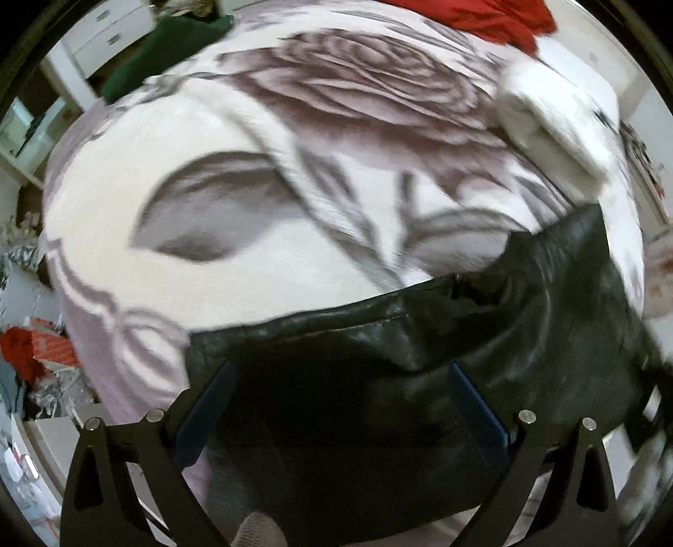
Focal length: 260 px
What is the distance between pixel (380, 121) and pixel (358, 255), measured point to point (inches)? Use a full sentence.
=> Pixel (380, 121) and pixel (358, 255) sit about 7.6 in from each other.
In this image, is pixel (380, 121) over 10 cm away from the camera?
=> yes
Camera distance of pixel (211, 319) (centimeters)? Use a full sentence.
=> The range from the camera to pixel (211, 319) is 21.1 cm.
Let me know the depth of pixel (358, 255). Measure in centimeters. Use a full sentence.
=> From the lens, pixel (358, 255) is about 23.2 cm away.
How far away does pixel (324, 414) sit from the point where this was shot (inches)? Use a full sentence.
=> From where the picture was taken, pixel (324, 414) is about 7.4 in away.
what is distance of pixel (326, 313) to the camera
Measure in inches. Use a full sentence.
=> In this image, the depth of pixel (326, 313) is roughly 8.4 in.
